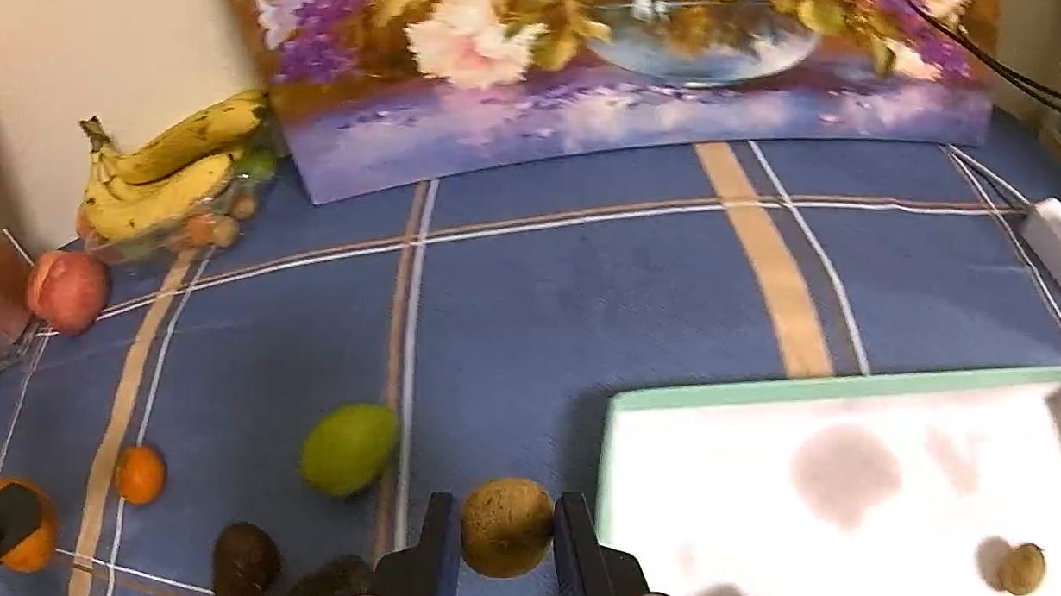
Suppose a leash fixed at the camera lets a toy go as far as the small brown fruit at [505, 517] at most. Could the toy get to the large green fruit at [352, 443]?
Answer:
No
Suppose the image is mirrored across its horizontal midline. Is the large green fruit at [352, 443] then right or left of centre?
Answer:
Left
If the large green fruit at [352, 443] must end up exactly halfway across the photo, which way does it travel, left or right?
Answer:
Right
